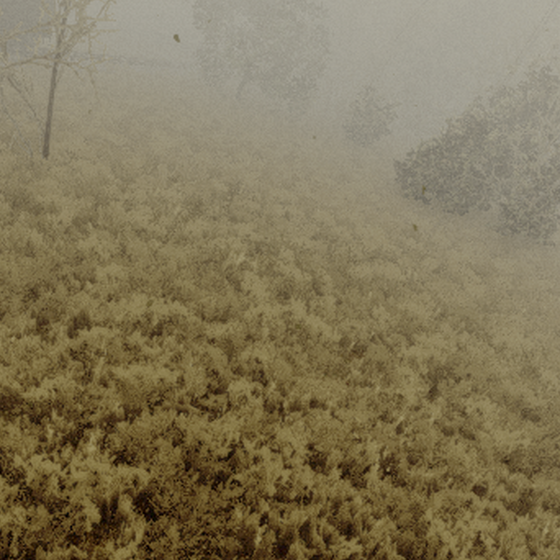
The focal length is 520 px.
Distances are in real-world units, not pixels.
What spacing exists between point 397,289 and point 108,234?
6.54m

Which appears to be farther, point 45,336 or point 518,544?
point 45,336

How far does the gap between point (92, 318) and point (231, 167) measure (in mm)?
11223

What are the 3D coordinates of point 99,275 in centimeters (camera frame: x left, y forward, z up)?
(292, 811, 8)

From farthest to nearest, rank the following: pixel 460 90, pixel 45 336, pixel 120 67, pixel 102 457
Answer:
pixel 460 90 → pixel 120 67 → pixel 45 336 → pixel 102 457

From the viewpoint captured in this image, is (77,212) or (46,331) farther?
(77,212)

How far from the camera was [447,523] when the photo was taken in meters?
5.72

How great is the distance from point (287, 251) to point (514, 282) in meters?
7.27

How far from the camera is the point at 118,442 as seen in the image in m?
5.49

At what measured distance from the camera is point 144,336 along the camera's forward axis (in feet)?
25.5

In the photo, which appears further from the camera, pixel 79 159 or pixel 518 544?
pixel 79 159

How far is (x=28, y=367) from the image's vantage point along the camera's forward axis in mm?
5601

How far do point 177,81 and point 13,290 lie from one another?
33.0 metres

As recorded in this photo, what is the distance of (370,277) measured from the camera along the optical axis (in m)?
11.6

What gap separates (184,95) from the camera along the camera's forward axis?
99.2ft

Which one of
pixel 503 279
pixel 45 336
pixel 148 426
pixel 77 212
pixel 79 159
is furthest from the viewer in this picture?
pixel 503 279

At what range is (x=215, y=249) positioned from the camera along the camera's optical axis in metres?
10.9

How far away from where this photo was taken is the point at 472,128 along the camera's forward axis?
19144 millimetres

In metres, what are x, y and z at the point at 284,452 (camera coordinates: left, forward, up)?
(-0.01, 5.83, -1.87)

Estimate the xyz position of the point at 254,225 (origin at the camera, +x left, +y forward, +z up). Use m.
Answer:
(0.66, 12.49, 1.34)

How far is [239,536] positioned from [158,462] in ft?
3.43
